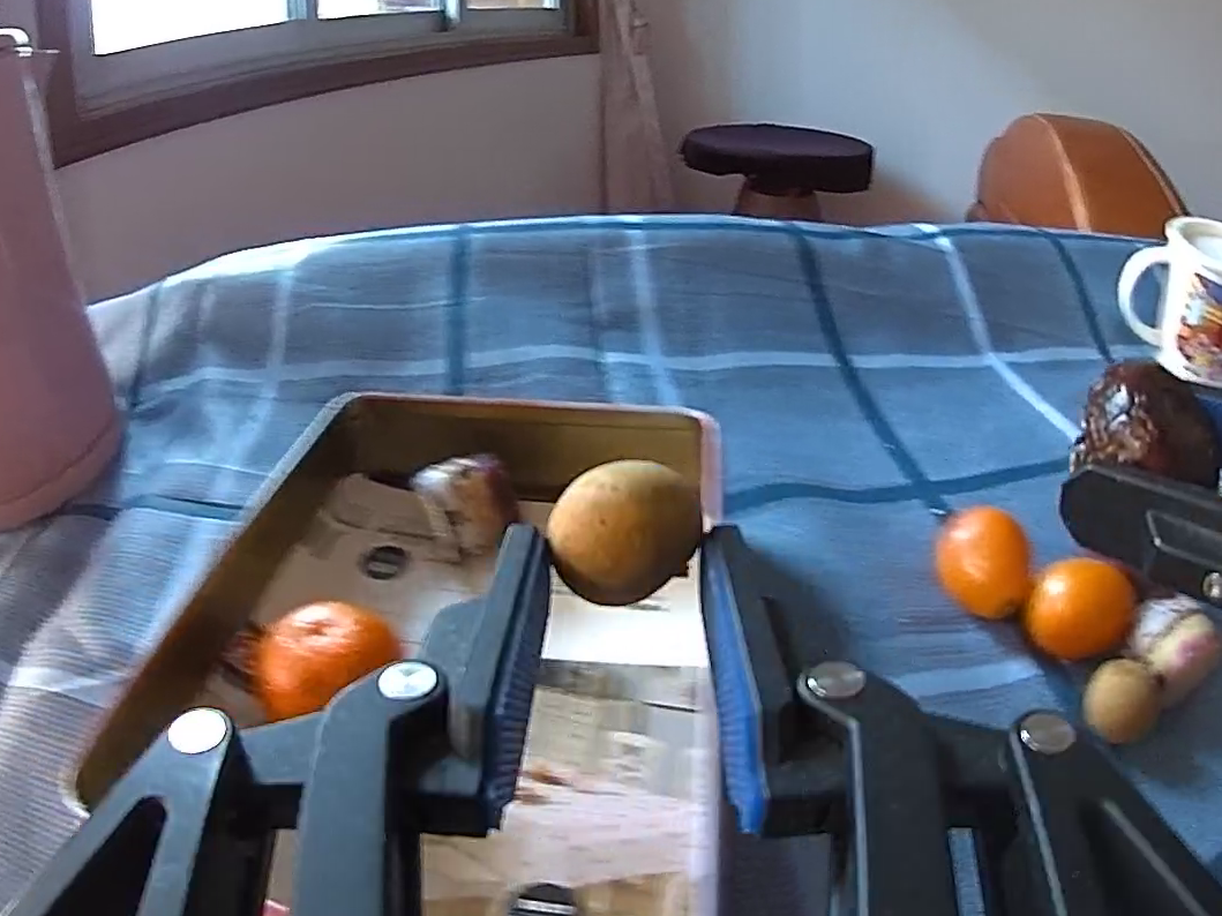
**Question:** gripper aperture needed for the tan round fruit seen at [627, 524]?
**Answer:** 1.0 inches

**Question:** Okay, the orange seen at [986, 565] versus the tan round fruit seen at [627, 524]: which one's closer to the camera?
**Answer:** The tan round fruit

